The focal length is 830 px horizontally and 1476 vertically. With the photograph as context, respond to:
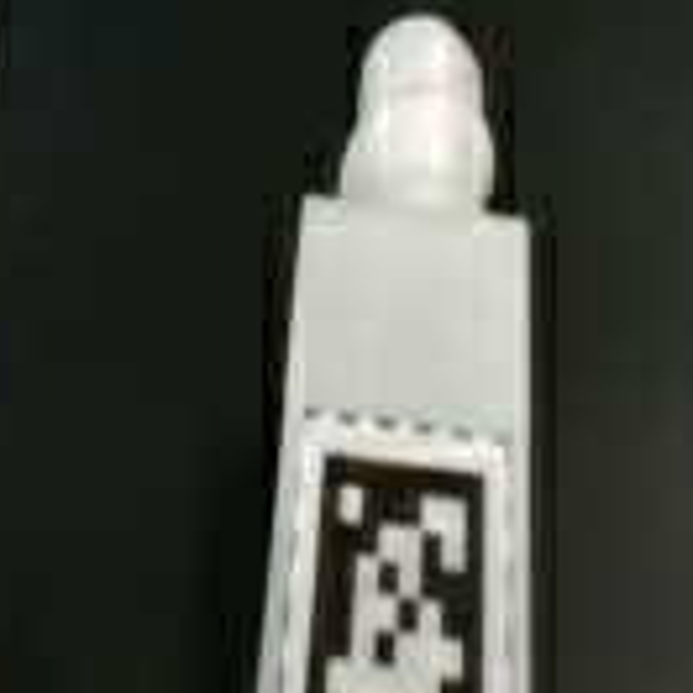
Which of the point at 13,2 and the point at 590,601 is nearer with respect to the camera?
the point at 590,601

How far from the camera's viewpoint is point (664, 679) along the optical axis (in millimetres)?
122

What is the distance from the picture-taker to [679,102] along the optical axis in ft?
0.514

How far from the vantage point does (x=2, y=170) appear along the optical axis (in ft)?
0.508

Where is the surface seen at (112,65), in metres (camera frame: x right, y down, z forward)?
(-0.045, -0.031, 0.163)

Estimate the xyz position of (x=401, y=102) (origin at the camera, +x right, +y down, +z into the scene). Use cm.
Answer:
(0.8, -2.1, 12.7)

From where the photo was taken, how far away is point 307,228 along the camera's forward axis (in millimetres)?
112

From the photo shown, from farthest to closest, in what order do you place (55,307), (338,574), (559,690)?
1. (55,307)
2. (559,690)
3. (338,574)

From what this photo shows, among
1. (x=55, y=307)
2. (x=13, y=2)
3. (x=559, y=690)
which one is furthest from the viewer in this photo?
(x=13, y=2)

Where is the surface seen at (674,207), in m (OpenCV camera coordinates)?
(0.059, -0.014, 0.149)

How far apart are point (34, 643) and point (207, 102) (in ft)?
0.213

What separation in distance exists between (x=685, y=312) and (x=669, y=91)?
0.029 metres

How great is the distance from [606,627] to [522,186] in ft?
0.161

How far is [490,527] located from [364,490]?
1.5cm

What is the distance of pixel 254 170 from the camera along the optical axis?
0.154 m

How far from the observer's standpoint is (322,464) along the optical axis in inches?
3.96

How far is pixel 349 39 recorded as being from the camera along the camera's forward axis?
0.165 meters

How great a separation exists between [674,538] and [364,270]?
0.187ft

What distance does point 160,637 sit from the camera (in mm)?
125

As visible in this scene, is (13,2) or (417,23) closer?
(417,23)

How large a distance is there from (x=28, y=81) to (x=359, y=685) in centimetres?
10.7

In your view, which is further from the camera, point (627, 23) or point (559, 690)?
point (627, 23)

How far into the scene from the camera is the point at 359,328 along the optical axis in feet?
0.351
